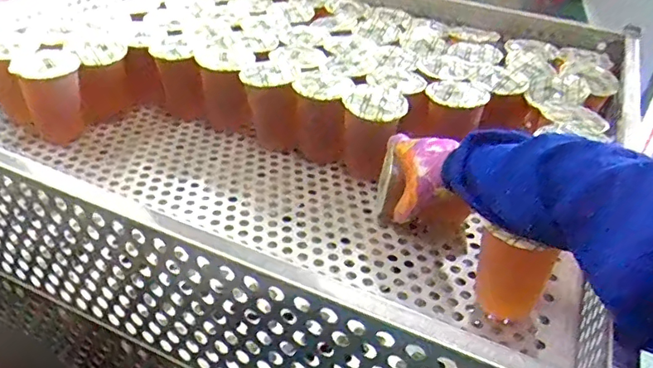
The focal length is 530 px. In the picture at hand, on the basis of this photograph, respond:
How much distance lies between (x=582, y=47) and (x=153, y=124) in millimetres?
742

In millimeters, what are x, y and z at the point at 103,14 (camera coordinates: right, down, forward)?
(-393, -299, 941)

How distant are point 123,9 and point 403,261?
2.309 feet

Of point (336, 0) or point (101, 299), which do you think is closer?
point (101, 299)

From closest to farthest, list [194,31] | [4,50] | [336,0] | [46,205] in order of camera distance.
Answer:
[46,205] < [4,50] < [194,31] < [336,0]

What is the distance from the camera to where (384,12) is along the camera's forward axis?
1066 mm

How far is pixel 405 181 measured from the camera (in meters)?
0.66

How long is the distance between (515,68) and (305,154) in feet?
1.21

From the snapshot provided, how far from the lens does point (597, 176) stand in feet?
1.30

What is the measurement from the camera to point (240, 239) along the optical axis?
66.4cm

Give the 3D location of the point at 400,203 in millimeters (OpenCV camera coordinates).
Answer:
(93, 25, 670)

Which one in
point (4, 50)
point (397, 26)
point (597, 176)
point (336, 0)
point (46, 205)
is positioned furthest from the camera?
point (336, 0)

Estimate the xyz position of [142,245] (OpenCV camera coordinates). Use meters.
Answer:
(-0.147, 0.049, 0.426)

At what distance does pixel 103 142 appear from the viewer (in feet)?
2.72

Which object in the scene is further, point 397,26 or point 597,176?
point 397,26

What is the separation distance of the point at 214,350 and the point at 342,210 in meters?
0.32

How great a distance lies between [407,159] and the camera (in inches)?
25.61

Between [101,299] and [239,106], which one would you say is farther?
[239,106]

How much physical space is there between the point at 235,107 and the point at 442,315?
46.0 centimetres

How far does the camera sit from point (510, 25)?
3.299ft

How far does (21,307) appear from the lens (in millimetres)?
592

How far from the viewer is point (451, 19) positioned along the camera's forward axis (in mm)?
1042

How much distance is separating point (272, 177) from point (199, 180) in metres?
0.10
